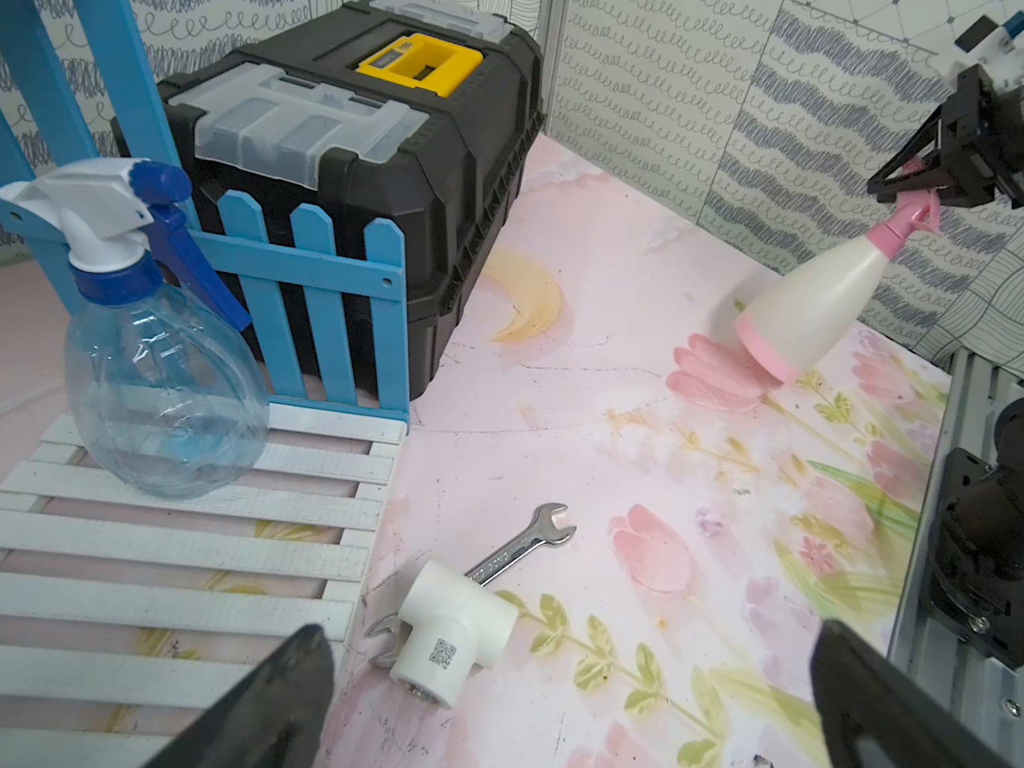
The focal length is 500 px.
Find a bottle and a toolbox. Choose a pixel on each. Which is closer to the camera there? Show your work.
Bottle: pixel (165, 391), depth ≈ 25.6 cm
Toolbox: pixel (377, 114), depth ≈ 32.7 cm
Compare the depths: 25.6 < 32.7
Closer to the camera: bottle
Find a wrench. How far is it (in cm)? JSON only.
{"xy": [544, 532], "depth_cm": 35.4}
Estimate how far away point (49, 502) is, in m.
0.294
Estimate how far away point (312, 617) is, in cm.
27.6
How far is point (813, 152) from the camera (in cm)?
65.9
